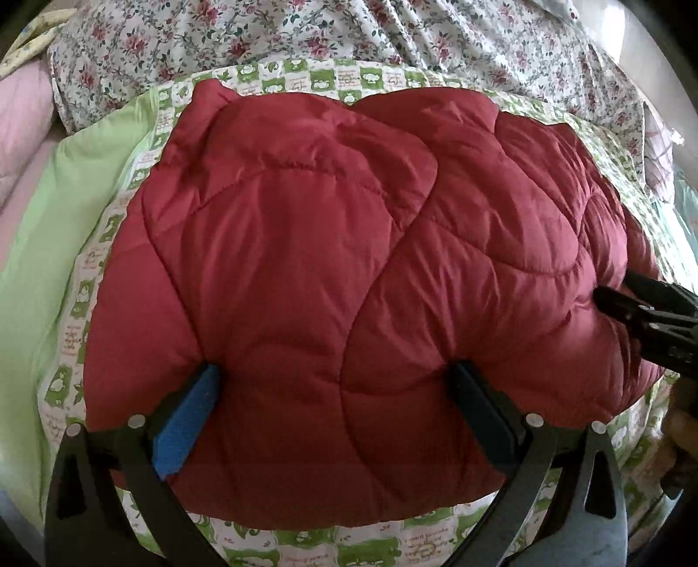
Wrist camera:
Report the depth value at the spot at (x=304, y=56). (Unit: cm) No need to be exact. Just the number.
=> 33
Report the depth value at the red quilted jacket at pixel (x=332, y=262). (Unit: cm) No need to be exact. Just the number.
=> 10
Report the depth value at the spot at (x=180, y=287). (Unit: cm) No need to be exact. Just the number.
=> 10
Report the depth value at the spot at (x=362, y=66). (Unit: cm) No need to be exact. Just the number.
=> 33
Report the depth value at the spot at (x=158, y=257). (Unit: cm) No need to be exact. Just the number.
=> 10
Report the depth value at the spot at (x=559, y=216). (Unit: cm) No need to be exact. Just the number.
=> 11
